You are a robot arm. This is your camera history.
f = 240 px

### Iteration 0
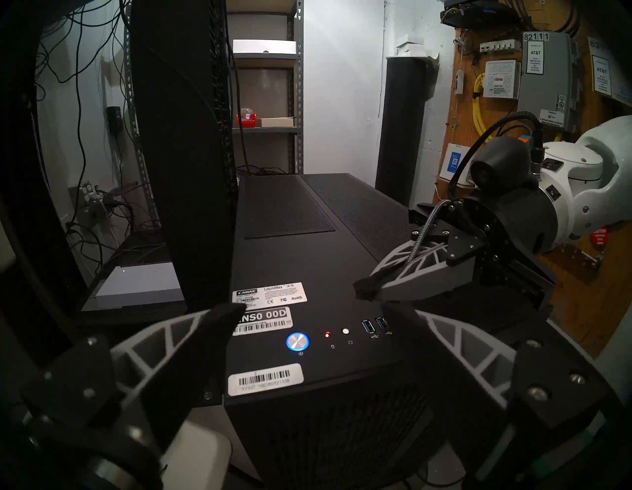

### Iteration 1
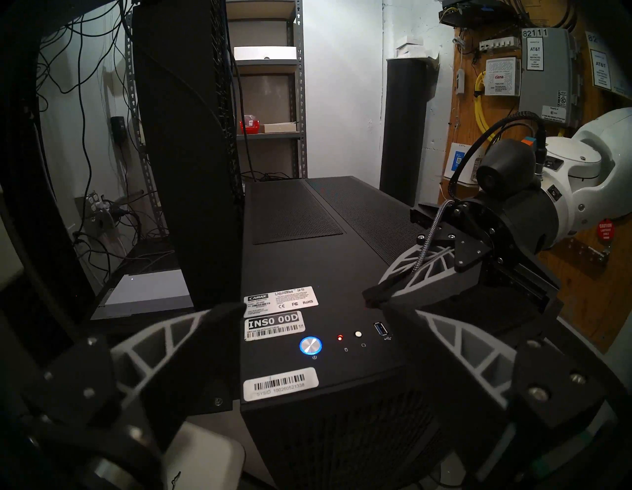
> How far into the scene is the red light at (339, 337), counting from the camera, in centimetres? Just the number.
19
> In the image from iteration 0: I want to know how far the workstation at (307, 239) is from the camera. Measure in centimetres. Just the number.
34
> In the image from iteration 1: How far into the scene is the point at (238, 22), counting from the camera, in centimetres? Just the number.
124
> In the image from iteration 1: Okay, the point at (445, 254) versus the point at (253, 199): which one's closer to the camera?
point at (445, 254)
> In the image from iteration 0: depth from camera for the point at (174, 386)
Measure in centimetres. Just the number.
7
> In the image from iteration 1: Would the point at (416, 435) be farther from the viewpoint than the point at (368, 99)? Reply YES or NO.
NO.
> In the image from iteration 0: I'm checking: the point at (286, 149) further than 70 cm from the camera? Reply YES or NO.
YES.
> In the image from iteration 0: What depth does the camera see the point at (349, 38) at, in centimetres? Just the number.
143
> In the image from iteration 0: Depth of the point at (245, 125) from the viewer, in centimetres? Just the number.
130
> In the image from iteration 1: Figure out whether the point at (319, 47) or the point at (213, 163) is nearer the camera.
point at (213, 163)
